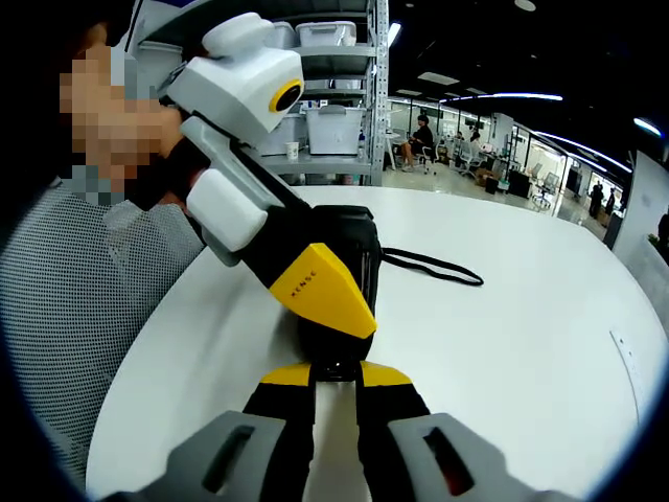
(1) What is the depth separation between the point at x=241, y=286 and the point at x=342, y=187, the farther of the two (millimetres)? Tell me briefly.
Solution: 262 millimetres, approximately.
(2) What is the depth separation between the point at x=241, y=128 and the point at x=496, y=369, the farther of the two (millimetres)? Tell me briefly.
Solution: 21 millimetres, approximately.
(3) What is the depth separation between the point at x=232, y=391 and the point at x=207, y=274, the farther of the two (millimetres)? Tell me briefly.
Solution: 101 millimetres, approximately.
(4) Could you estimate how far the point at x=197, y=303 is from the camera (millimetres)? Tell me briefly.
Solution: Looks like 178 millimetres.
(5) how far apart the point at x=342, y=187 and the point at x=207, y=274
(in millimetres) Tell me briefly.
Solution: About 340 millimetres.
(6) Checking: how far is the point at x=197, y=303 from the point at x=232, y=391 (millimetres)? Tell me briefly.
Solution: About 102 millimetres, straight-line.
